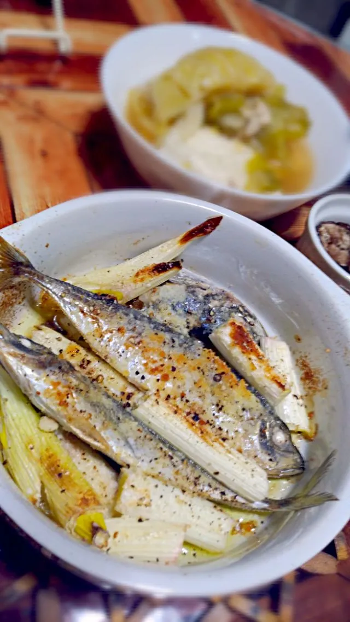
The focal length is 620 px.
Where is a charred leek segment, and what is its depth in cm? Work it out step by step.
Pixel: (143, 267)
Edge pixels: (80, 286), (221, 218)
Size in the image = √((221 - 80)² + (286 - 218)²) = 157 px
Actual size ≈ 10.5 cm
Distance from the camera = focal length × actual size / size in the image = 620 × 10.5 / 157 = 41.5 cm
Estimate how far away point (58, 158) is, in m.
0.54
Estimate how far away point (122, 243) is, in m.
0.45
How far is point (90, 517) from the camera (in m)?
0.32
